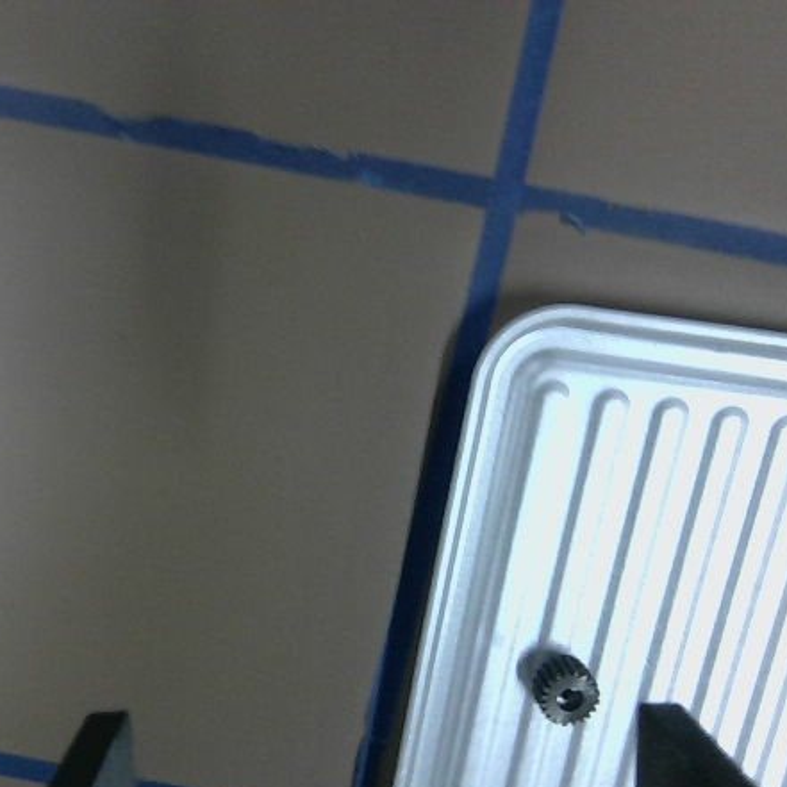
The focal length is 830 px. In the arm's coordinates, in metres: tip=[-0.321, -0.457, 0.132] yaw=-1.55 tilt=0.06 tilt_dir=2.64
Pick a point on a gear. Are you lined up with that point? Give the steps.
Gear: at (566, 691)
Going straight down, the gripper lands at: (363, 530)
Gap right in the picture ≈ 0.072 m
Gap up in the picture ≈ -0.060 m
Picture right, in the arm's axes = (cos(yaw), sin(yaw)) = (cos(-1.55), sin(-1.55)) = (0.021, -1.000)
Picture up, in the arm's axes = (-sin(yaw), cos(yaw)) = (1.000, 0.021)
Move = gap right * picture right + gap up * picture up = 0.072 * (0.021, -1.000) + (-0.060) * (1.000, 0.021) = (-0.058, -0.073) m
Goal = tip + move = (-0.321, -0.457) + (-0.058, -0.073) = (-0.379, -0.530) m
Distance to move = sqrt((-0.058)^2 + (-0.073)^2) = 0.093 m
Lined up (within 0.02 m)? 0.093 >= 0.02, so no
